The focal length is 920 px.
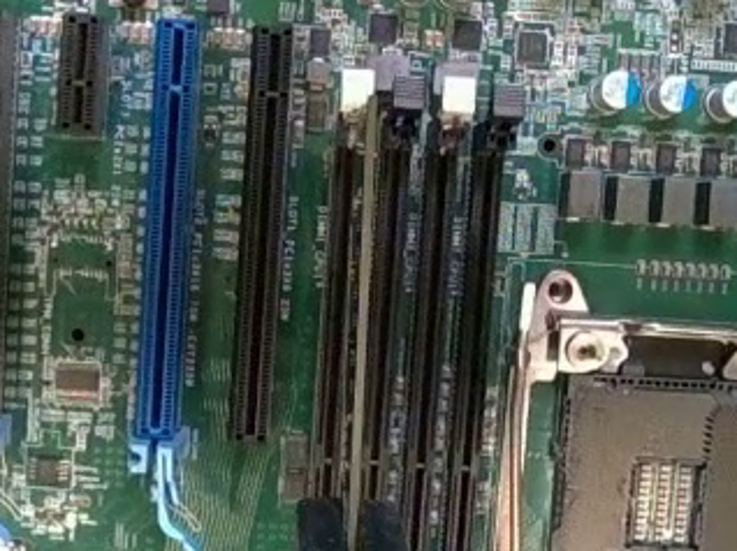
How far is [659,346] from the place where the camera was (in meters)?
0.212

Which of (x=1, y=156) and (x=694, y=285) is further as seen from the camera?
(x=694, y=285)

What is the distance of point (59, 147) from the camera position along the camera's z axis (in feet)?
0.639

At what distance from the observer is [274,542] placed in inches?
8.10

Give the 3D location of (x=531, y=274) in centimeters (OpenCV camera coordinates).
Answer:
(3.6, 0.0, 20.8)

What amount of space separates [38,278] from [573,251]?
0.119m

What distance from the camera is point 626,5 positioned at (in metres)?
0.207

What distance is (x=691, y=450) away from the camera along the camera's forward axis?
21.4 cm

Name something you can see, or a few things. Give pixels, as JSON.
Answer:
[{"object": "ram", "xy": [367, 304]}]

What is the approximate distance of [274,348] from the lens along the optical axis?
201 mm

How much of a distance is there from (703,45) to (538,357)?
78 millimetres

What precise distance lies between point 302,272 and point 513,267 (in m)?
0.047

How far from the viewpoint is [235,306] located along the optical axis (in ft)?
0.661

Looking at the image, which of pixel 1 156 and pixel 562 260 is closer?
pixel 1 156

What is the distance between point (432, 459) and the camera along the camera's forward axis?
0.677ft

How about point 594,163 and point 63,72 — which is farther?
point 594,163

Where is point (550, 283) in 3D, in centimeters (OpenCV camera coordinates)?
(4.0, 0.2, 20.8)
